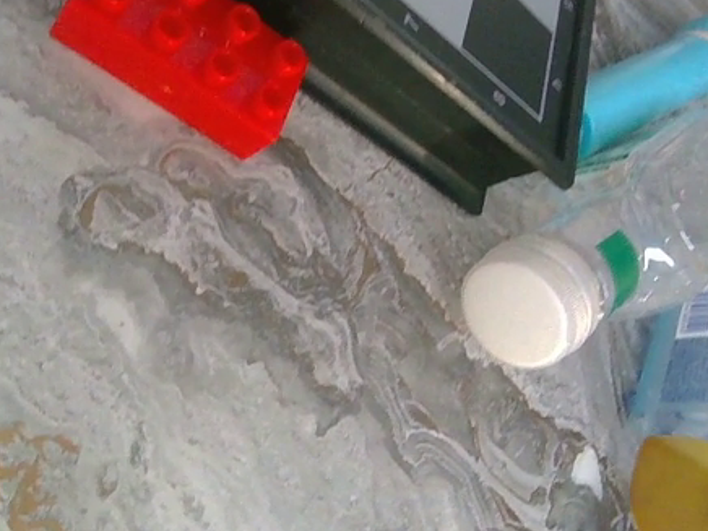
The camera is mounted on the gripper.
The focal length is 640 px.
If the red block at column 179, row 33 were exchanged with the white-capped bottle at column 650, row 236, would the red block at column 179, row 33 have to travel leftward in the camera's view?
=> no
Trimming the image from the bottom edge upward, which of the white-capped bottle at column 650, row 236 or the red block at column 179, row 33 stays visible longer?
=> the red block
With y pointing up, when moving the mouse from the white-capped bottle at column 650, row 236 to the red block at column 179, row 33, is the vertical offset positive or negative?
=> positive
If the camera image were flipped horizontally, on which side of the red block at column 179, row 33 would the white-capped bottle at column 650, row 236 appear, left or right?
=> left
